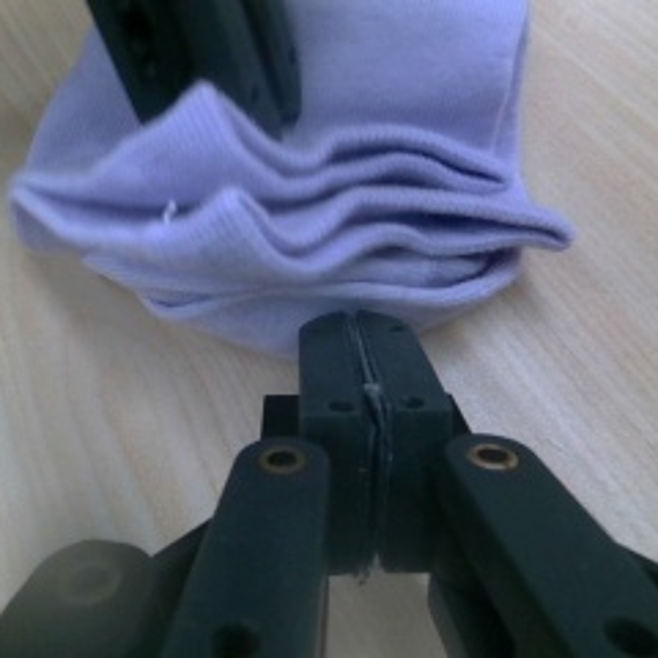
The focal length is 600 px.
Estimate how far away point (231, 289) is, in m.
0.088
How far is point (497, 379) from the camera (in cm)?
11.1
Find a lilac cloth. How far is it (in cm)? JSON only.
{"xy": [368, 212], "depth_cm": 8.8}
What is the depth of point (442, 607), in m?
0.068
